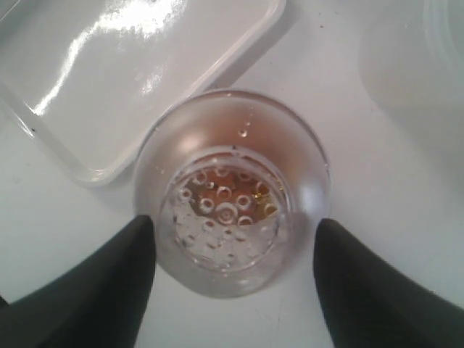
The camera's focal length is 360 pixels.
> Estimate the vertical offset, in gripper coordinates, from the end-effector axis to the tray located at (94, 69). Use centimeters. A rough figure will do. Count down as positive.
-4
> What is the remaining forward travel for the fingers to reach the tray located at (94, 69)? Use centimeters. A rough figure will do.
21
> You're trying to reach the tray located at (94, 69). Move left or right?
left
